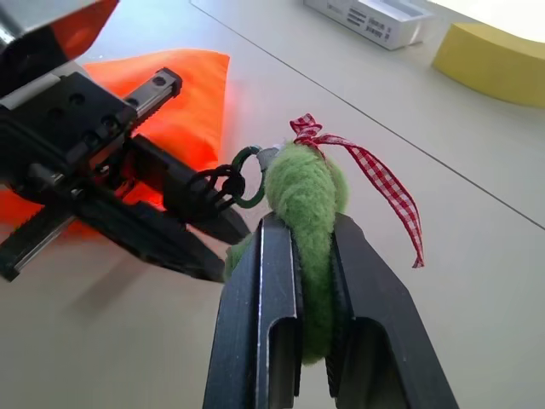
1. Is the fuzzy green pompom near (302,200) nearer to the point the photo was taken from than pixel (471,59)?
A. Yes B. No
A.
